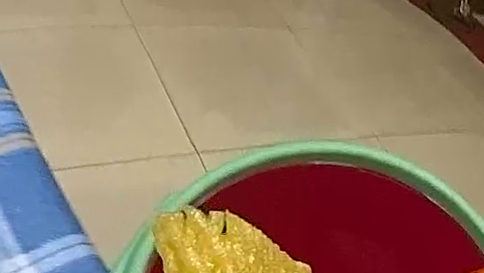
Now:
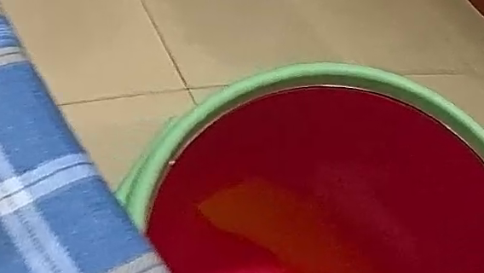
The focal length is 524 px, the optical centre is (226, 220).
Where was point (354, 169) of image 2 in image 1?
[343, 239]
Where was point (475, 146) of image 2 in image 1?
[455, 215]
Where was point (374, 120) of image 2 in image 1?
[359, 193]
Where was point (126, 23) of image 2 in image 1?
[138, 87]
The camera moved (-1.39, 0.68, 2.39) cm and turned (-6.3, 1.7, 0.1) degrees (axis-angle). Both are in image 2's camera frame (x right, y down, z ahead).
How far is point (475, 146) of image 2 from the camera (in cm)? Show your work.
Same point in image 1: (455, 215)
Lens distortion: too large to triangulate
Estimated depth ≈ 28.8 cm
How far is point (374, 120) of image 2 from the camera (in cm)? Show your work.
Same point in image 1: (359, 193)
Lens distortion: too large to triangulate
Estimated depth ≈ 30.9 cm
